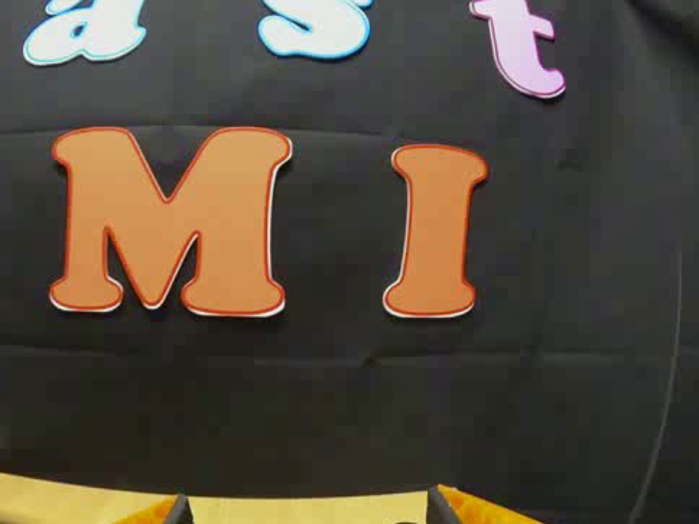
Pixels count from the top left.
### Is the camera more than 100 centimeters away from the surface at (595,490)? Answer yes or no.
no

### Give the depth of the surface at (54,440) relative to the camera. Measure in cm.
57.4 centimeters

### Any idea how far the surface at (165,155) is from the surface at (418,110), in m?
0.392 meters

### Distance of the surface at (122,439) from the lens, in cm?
59.9 centimeters

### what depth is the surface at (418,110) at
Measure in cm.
69.4 centimeters

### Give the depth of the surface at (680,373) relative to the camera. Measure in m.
0.639 meters

